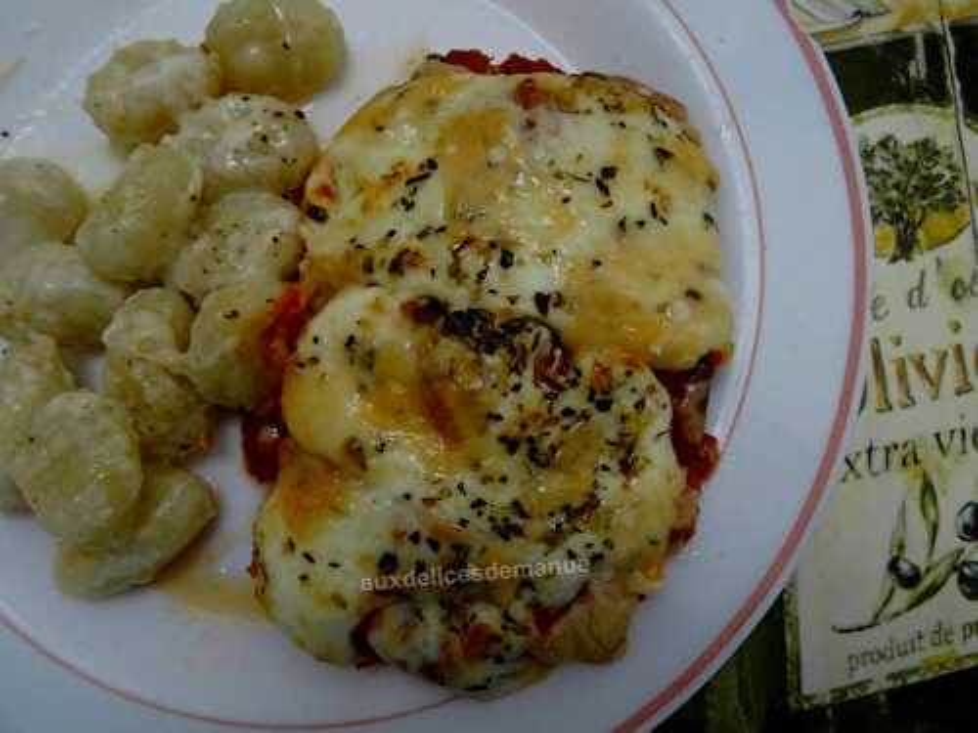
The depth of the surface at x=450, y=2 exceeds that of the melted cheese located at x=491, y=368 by 3 inches.
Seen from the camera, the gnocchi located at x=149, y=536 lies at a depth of 13 inches.
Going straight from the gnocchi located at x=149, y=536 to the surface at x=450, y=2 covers 6 inches.
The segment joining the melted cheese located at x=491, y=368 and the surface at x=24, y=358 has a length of 4 inches.
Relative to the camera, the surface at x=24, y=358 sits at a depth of 13 inches.
